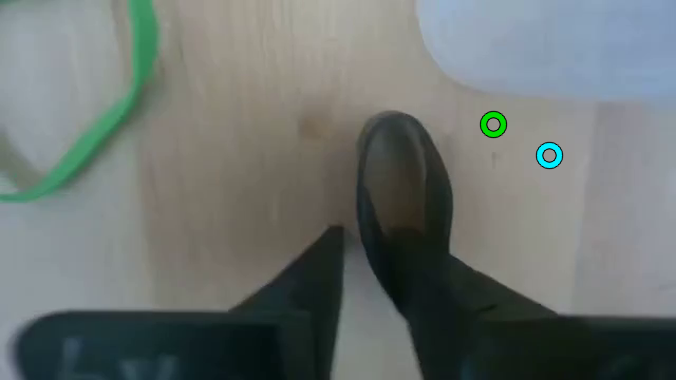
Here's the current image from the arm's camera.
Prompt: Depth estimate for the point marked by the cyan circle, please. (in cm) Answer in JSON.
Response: {"estimate_cm": 10.4}

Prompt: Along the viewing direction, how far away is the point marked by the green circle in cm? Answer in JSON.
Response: {"estimate_cm": 9.9}

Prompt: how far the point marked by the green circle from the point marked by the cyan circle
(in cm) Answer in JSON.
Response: {"estimate_cm": 2.2}

